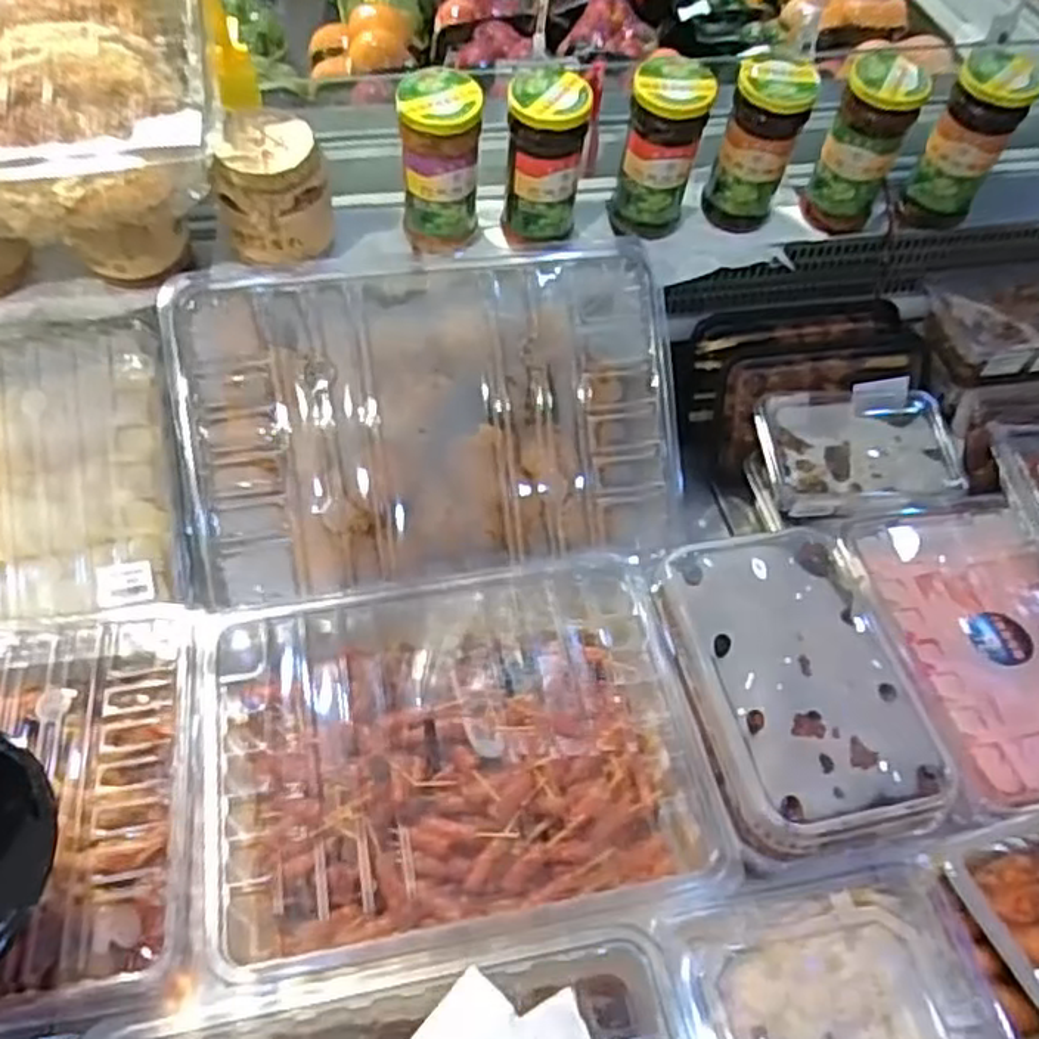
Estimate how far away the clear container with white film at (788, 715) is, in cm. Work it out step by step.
Opposite edges: (751, 535), (863, 844)
Actual size ~ 24.7 cm
Size in the image = sqrt((863 - 751)**2 + (844 - 535)**2) = 329 px
Focal length ~ 900 px
Distance from the camera = focal length * actual size / size in the image = 900 * 24.7 / 329 = 67.6 cm
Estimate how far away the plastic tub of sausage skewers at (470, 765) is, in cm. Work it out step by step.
Opposite edges: (216, 804), (694, 722)
Actual size ~ 36.1 cm
Size in the image = sqrt((694 - 216)**2 + (804 - 722)**2) = 485 px
Distance from the camera = focal length * actual size / size in the image = 900 * 36.1 / 485 = 67.0 cm
